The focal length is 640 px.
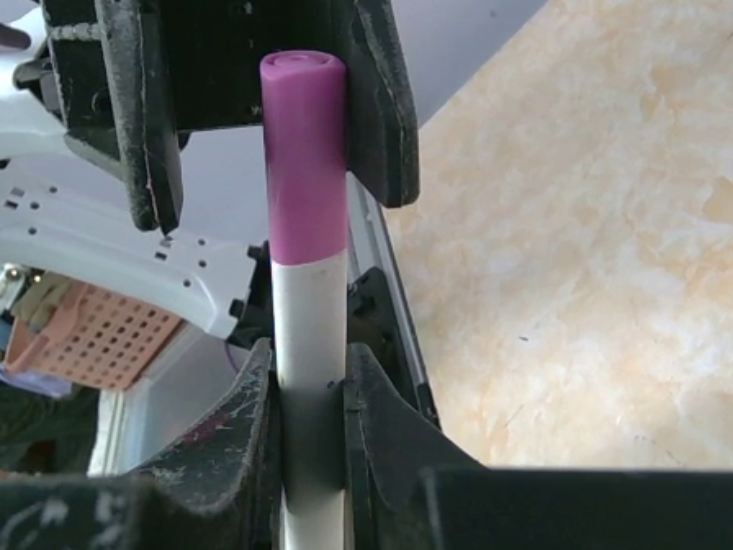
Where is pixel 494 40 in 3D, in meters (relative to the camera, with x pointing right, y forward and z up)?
(0.141, 0.706, 0.259)

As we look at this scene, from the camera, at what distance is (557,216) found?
48.8cm

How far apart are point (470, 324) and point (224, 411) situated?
1.383 feet

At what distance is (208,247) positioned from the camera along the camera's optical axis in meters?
0.468

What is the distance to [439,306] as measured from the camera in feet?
1.778

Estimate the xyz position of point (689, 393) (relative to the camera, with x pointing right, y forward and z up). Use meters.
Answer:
(0.176, 0.356, -0.065)

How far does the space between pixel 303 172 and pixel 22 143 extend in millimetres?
283

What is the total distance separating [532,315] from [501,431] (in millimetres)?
86

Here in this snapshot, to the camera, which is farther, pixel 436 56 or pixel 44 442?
pixel 44 442

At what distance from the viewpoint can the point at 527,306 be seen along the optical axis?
1.541 feet

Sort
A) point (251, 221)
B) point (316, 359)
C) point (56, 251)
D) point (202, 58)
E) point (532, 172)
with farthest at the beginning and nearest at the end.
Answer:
point (251, 221), point (532, 172), point (56, 251), point (202, 58), point (316, 359)

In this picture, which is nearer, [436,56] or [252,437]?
[252,437]

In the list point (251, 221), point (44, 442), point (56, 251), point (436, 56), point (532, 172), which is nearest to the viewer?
point (56, 251)

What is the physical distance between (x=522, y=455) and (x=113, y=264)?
30.3 centimetres

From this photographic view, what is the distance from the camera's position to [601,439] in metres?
0.383

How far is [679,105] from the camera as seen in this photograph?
0.446 metres

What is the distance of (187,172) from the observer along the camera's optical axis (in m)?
0.769

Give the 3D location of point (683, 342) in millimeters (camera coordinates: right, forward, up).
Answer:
(180, 372, -39)

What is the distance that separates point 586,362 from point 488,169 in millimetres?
222

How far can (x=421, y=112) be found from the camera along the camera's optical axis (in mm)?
746

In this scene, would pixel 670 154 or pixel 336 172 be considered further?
pixel 670 154

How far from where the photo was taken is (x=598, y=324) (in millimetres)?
419
